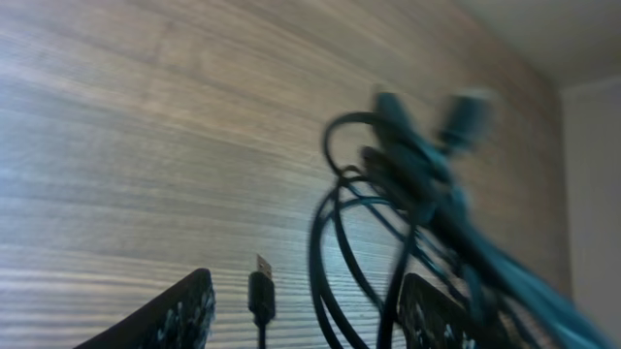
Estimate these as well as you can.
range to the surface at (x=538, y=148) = 28.3 inches
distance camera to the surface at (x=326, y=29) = 16.1 inches
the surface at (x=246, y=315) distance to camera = 12.2 inches
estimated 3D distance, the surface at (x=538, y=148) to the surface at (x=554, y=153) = 3.6 inches
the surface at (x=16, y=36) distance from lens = 9.4 inches
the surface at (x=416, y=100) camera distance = 19.4 inches
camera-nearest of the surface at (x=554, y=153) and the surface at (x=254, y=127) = the surface at (x=254, y=127)
